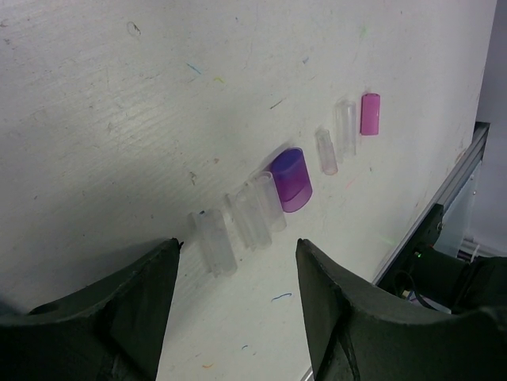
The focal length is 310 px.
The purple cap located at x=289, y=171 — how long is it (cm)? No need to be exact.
The estimate for the length of the purple cap located at x=289, y=171 is 4 cm.

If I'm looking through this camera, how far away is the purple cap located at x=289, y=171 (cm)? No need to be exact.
The distance from the camera to the purple cap located at x=289, y=171 is 18 cm.

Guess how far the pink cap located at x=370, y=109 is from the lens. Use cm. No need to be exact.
The range from the camera to the pink cap located at x=370, y=109 is 23 cm.

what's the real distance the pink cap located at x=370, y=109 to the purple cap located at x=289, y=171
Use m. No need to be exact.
In the real scene, the pink cap located at x=370, y=109 and the purple cap located at x=289, y=171 are separated by 0.10 m, point to point.

